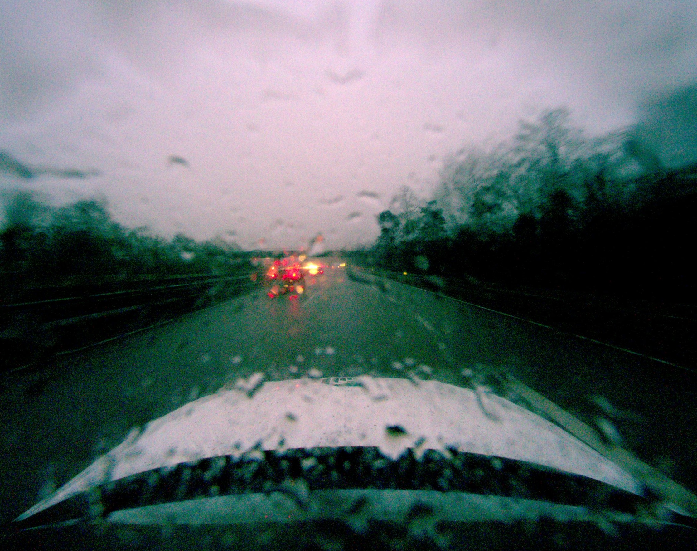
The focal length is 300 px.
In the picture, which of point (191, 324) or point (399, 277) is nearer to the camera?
point (191, 324)

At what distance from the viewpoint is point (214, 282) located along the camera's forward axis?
15242mm

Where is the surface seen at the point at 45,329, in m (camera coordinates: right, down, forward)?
(-7.31, 1.27, 7.21)

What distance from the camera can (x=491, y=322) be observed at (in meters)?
8.43

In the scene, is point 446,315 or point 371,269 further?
point 371,269

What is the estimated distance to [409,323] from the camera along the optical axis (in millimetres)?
7851

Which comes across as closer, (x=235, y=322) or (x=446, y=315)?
(x=235, y=322)

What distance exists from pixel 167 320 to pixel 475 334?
8.49 metres

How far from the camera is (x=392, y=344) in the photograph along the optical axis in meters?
5.98

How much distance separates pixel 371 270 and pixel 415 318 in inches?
1937

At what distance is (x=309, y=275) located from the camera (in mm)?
44040

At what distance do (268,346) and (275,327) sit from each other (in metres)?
1.69

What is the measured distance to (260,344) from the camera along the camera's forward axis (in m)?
6.18

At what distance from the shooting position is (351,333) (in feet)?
22.9

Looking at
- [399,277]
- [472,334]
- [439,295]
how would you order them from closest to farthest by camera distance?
[472,334], [439,295], [399,277]

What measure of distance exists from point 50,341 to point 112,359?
1.98 metres

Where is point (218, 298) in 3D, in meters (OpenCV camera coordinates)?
(-6.02, 1.06, 13.97)

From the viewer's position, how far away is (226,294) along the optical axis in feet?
51.6

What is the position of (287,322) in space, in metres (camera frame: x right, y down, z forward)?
(-1.63, 1.23, 8.03)

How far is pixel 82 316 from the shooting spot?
7.01 meters

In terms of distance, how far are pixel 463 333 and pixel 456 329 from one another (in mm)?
419

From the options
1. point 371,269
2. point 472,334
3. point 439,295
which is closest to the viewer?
point 472,334

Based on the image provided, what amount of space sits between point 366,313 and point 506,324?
12.8 feet
